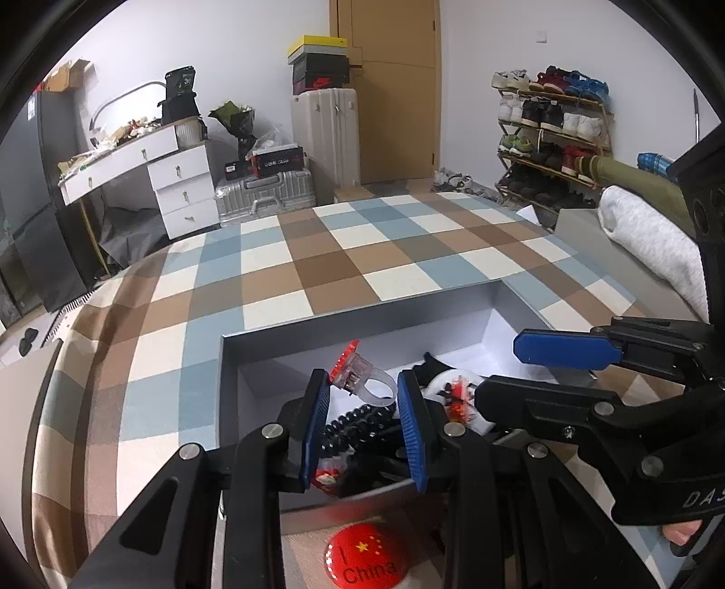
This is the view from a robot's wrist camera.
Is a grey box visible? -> Yes
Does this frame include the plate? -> No
